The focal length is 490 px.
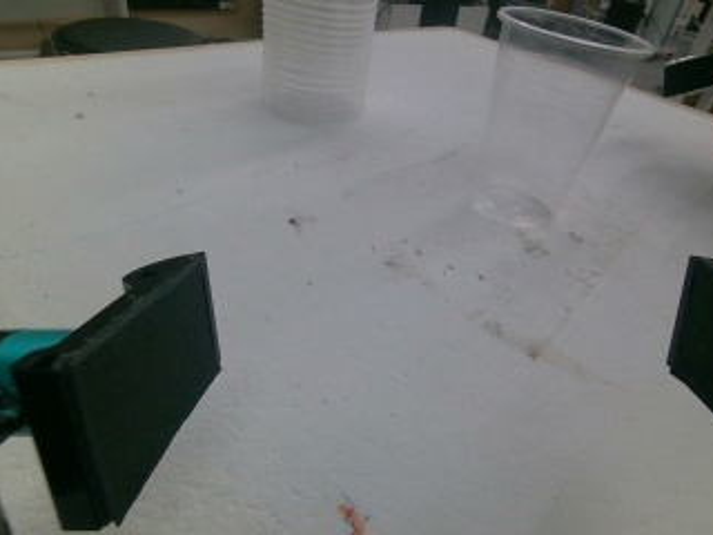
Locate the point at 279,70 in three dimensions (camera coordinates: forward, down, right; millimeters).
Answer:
(306, -123, -47)

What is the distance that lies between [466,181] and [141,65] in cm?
25.4

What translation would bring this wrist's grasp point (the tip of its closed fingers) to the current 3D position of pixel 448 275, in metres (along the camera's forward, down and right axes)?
(0.098, -0.004, 0.021)

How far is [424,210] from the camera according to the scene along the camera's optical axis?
25.2 centimetres

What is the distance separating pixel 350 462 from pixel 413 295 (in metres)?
0.078

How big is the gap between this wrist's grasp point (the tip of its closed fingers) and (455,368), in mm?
65

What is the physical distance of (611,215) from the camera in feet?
0.903

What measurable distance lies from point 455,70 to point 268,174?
0.303 metres

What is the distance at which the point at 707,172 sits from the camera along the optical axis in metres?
0.357

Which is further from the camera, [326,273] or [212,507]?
[326,273]

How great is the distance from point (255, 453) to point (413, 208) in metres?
0.153

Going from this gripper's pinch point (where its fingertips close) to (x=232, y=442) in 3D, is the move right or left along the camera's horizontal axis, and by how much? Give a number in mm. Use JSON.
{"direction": "left", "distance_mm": 54}

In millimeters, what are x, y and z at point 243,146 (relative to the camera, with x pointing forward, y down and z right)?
(284, -70, -64)

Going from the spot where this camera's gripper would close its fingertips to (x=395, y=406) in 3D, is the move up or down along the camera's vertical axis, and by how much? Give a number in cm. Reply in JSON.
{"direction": "down", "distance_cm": 3.7}

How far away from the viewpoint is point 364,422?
14.8 cm

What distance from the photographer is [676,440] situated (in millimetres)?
153

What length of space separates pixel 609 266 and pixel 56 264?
0.241 metres

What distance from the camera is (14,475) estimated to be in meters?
0.117

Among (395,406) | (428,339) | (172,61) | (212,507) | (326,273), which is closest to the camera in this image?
(212,507)

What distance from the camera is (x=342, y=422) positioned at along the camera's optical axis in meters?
0.147

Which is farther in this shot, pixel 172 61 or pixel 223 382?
pixel 172 61

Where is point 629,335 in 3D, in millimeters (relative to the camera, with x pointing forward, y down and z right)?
(192, 28, 114)

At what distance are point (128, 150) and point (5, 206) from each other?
6.7 centimetres

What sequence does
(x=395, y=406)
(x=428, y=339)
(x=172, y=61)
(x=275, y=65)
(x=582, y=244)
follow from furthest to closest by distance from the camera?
1. (x=172, y=61)
2. (x=275, y=65)
3. (x=582, y=244)
4. (x=428, y=339)
5. (x=395, y=406)

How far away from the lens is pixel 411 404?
155 mm

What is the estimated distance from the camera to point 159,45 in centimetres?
109.8

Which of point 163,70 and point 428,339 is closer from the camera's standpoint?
point 428,339
